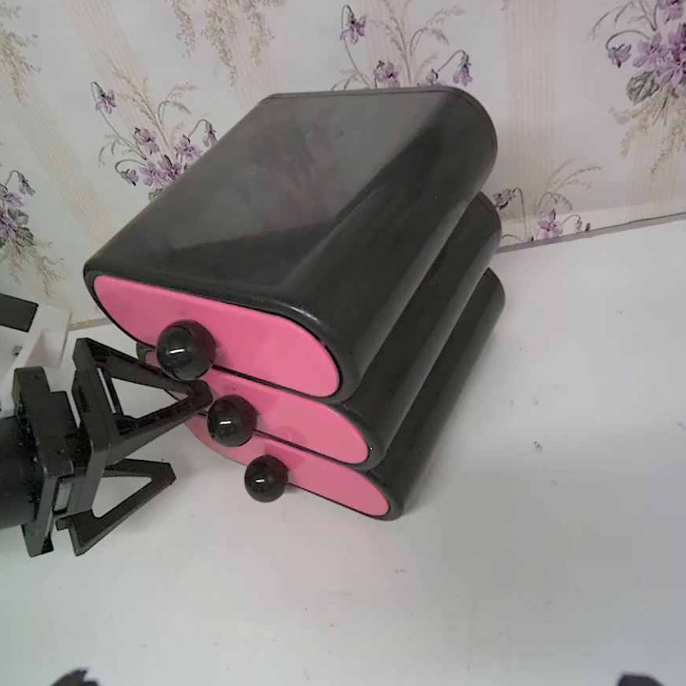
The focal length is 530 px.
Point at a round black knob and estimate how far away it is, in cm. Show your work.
Location: (184, 348)
Edges: (172, 377), (198, 324)
Size in pixels = √((198 - 172)² + (377 - 324)²) = 59 px
Real size ≈ 3.0 cm
Distance = focal length × real size / size in pixels = 530 × 3.0 / 59 = 26.9 cm
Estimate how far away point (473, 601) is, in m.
0.319
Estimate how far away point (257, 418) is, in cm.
33.6
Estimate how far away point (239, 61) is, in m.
0.454
